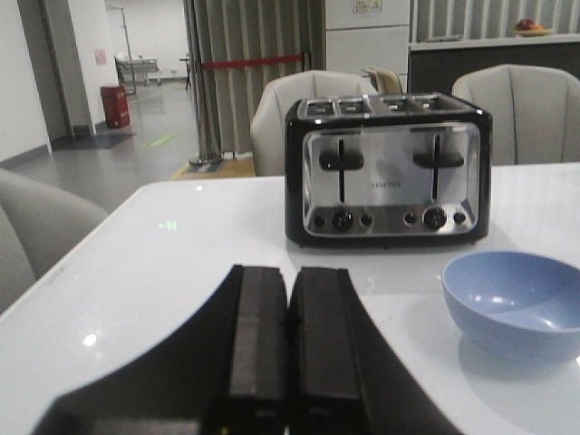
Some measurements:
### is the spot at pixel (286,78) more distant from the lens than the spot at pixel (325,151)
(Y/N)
Y.

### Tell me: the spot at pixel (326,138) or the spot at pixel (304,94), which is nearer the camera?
spot at pixel (326,138)

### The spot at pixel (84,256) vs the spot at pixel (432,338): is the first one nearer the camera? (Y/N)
N.

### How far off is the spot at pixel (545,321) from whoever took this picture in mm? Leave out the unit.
419

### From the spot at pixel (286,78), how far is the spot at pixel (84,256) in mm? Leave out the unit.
1082

